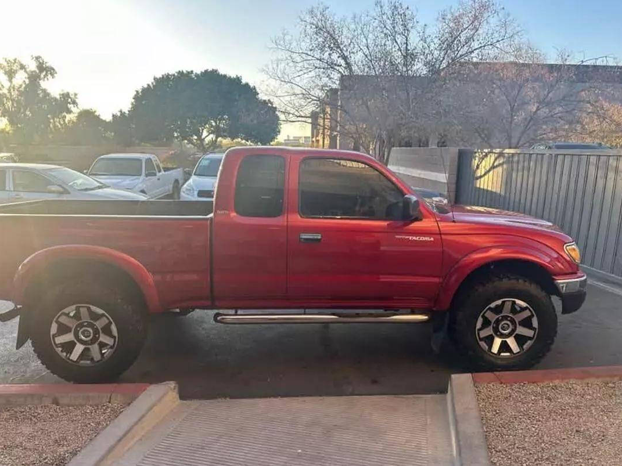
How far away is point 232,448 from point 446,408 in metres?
1.61

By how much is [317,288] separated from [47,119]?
3808 cm

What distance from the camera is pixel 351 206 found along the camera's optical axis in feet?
13.8

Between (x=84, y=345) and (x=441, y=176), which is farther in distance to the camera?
(x=441, y=176)

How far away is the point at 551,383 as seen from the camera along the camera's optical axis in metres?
3.73

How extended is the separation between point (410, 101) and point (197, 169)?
19.5 ft

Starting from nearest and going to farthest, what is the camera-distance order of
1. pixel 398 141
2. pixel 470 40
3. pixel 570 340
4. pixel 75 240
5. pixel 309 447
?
pixel 309 447
pixel 75 240
pixel 570 340
pixel 470 40
pixel 398 141

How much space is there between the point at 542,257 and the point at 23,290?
442 cm

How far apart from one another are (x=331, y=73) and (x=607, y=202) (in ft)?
28.4

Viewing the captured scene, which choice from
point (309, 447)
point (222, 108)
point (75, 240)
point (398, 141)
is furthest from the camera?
point (222, 108)

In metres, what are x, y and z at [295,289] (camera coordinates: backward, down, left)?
(-4.19, 0.49, 0.13)

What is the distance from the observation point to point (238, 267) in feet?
13.4

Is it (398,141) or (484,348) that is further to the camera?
(398,141)

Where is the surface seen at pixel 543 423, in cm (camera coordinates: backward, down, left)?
(-322, 129, -157)

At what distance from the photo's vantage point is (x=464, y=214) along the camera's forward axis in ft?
14.9

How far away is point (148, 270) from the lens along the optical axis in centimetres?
402

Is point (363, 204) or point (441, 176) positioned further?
point (441, 176)

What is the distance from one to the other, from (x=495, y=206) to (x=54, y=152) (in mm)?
35656

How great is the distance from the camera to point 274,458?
2.97 meters

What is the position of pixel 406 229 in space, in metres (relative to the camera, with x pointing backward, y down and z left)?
(-4.11, -0.03, -0.82)

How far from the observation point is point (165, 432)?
3.22 metres

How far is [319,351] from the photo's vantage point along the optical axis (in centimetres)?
488

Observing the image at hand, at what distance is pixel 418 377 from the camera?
4332mm
